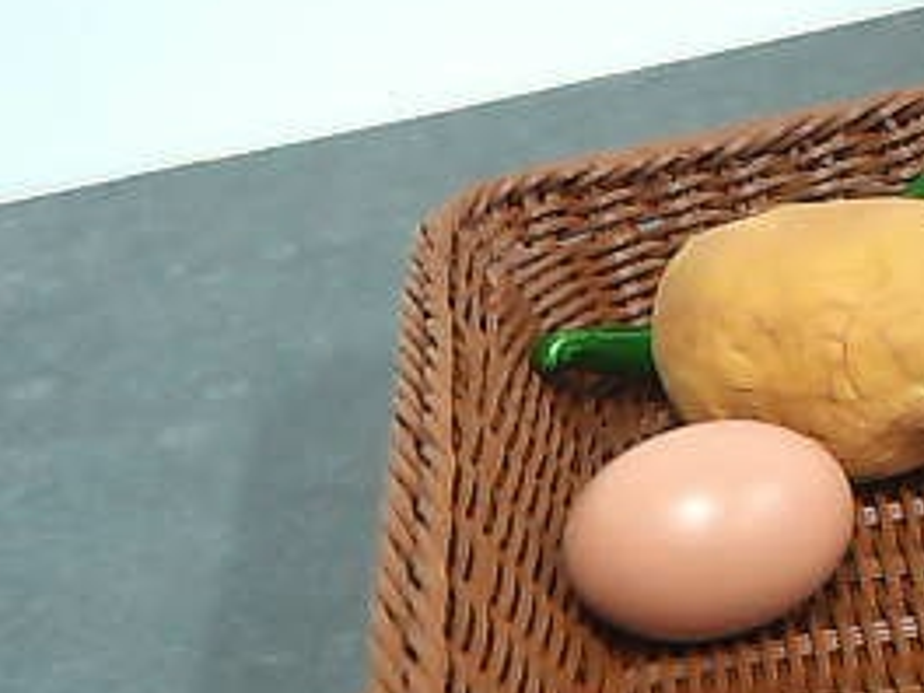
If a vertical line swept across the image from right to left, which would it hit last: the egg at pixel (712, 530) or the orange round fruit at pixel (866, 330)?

the egg

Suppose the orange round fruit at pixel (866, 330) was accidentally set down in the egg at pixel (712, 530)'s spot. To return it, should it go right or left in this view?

right

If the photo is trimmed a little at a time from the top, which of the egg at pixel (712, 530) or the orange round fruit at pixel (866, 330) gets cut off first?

the orange round fruit

